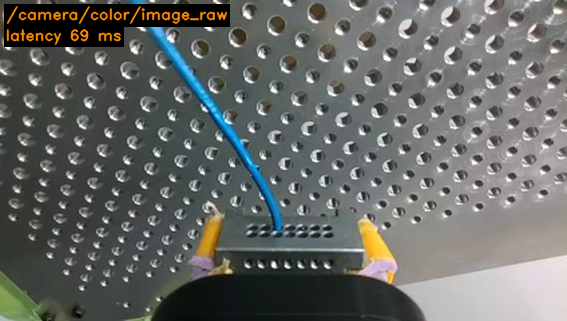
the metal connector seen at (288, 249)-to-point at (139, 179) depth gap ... 14.9cm
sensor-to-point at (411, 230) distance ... 27.7cm
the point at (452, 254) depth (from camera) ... 29.2cm
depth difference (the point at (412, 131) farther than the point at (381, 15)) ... 3.7cm
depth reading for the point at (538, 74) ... 20.8cm
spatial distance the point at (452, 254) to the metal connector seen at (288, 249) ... 22.8cm
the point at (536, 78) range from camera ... 20.9cm
